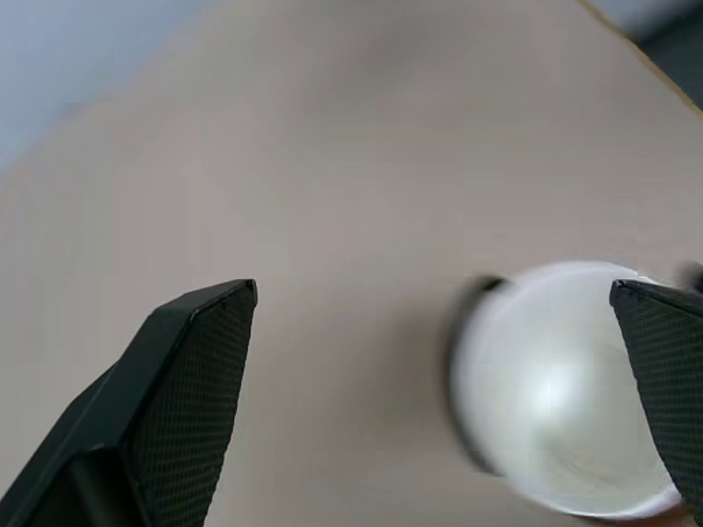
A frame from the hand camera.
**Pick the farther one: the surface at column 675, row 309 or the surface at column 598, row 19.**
surface at column 598, row 19

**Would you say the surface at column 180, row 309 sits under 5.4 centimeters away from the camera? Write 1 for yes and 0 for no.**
0

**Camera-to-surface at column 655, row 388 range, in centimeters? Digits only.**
8.7

